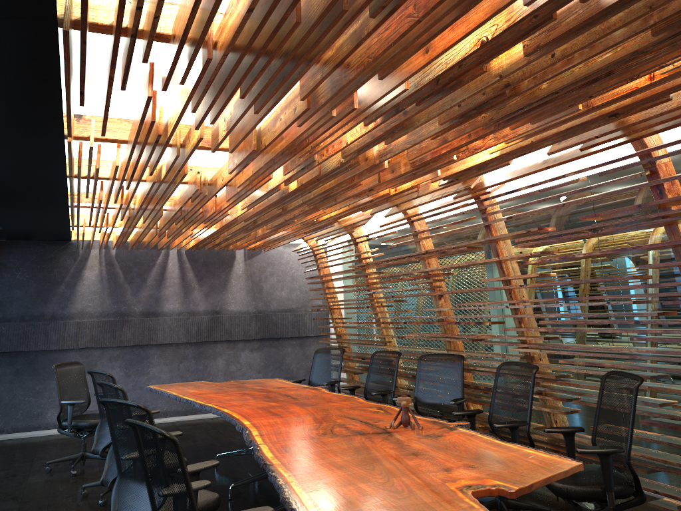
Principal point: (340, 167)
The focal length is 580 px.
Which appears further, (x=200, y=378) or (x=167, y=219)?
(x=200, y=378)

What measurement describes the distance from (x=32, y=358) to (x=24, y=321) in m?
0.61

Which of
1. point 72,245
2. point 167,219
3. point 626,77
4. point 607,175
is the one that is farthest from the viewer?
point 72,245

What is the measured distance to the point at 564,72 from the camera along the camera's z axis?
3.29 meters

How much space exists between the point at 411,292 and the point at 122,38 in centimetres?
662

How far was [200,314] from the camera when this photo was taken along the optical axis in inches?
417

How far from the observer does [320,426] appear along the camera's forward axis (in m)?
4.77

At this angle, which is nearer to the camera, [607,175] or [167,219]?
[607,175]

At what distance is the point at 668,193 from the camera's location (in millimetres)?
4123

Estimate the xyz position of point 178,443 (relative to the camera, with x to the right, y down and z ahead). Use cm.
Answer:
(-74, 126, 267)

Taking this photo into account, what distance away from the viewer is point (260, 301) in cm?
1108

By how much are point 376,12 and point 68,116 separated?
6.95 ft

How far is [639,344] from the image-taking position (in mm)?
5496

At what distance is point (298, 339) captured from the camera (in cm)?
1121

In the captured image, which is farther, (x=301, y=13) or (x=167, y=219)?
(x=167, y=219)

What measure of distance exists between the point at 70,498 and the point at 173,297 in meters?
4.73

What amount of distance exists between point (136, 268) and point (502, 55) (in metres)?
8.80

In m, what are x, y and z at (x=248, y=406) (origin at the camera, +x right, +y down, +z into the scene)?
(-0.94, 2.43, 5.93)

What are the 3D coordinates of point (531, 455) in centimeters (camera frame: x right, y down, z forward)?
(117, 177, 359)

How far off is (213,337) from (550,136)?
805 cm

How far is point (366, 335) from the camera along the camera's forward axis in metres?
8.47

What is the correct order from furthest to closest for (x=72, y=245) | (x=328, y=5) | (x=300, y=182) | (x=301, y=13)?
1. (x=72, y=245)
2. (x=300, y=182)
3. (x=301, y=13)
4. (x=328, y=5)

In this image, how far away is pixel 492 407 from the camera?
17.3 ft
